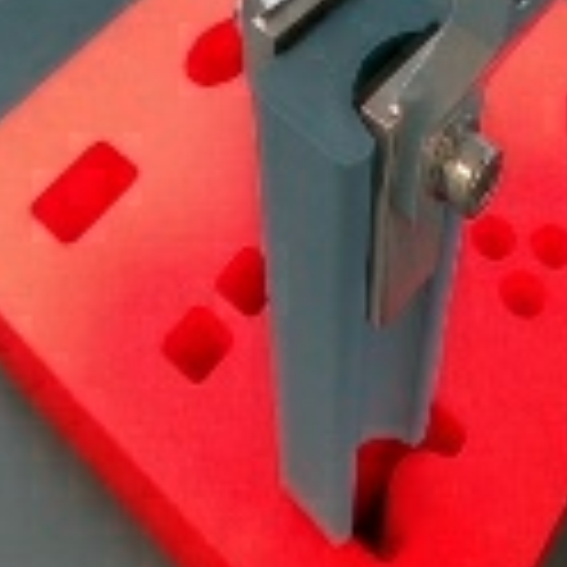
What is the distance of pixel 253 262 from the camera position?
0.814 feet

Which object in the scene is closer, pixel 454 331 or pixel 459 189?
pixel 459 189

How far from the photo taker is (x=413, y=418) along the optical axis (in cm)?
18.6

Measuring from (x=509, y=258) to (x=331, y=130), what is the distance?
0.14 meters

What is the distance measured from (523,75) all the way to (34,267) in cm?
18.9

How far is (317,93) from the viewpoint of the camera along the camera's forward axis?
12.3cm

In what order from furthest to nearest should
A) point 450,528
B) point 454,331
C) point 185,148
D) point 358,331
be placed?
point 185,148 > point 454,331 > point 450,528 > point 358,331

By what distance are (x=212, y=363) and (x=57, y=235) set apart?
75 millimetres

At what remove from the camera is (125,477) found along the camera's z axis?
0.751ft

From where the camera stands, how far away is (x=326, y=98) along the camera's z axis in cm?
12.2

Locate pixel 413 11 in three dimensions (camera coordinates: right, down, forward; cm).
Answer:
(2.4, -3.6, 13.2)

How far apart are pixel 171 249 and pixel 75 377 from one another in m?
0.05

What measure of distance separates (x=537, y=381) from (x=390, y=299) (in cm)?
9.3

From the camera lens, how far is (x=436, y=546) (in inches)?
7.38

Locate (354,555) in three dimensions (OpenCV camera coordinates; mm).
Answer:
(19, 55, 187)

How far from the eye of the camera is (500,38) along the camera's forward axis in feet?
0.33

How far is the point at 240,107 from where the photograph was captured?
28.0 centimetres

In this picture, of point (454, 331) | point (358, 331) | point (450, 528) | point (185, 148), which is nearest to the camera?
point (358, 331)

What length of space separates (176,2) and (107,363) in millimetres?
141

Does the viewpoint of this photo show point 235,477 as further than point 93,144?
No

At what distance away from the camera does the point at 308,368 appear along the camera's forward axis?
154 mm

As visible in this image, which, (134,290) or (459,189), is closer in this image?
(459,189)

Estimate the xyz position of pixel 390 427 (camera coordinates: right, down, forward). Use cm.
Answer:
(2.9, 2.9, 18.7)
